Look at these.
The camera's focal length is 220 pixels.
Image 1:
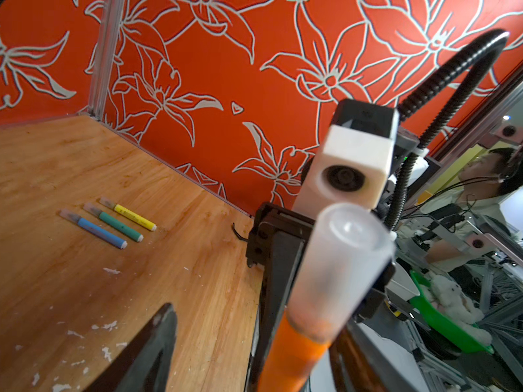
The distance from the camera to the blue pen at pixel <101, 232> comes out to 0.415 metres.
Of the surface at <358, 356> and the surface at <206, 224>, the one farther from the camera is the surface at <206, 224>.
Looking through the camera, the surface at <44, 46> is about 0.495 metres away.
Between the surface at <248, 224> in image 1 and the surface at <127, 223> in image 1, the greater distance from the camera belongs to the surface at <248, 224> in image 1.
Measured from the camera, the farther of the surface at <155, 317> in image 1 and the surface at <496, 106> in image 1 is the surface at <496, 106> in image 1.
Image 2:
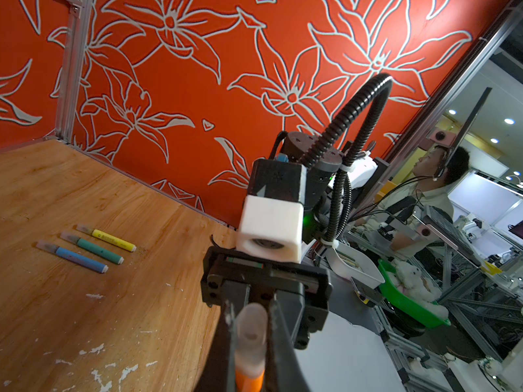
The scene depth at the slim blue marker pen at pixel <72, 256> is 0.420 metres.
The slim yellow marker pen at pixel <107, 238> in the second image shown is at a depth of 0.488 metres.
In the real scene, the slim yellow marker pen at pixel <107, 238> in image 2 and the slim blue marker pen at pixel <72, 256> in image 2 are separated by 0.076 metres, point to point.
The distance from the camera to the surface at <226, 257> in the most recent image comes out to 0.175 metres.
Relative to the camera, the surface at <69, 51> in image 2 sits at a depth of 0.601 metres.
